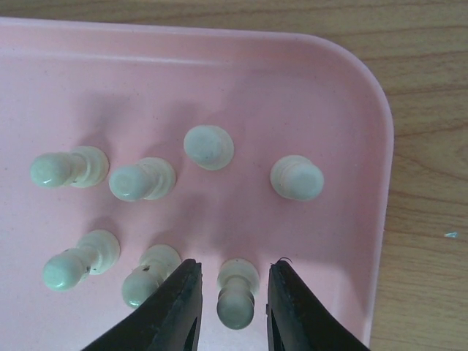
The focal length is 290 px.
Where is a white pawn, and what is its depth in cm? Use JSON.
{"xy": [96, 251], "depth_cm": 10.0}
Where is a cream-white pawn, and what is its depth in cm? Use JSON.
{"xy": [238, 277], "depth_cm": 10.1}
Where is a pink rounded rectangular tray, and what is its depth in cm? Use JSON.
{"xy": [122, 89], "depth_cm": 10.7}
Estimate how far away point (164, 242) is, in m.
0.110
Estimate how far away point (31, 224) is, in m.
0.113
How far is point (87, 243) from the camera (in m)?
0.101
